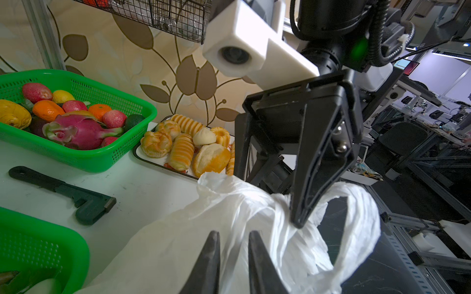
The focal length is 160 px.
You're looking through the wrist camera. How would you move to aim straight at the white plastic bag near (234,208), in m? Round it.
0.00 right; 0.01 up
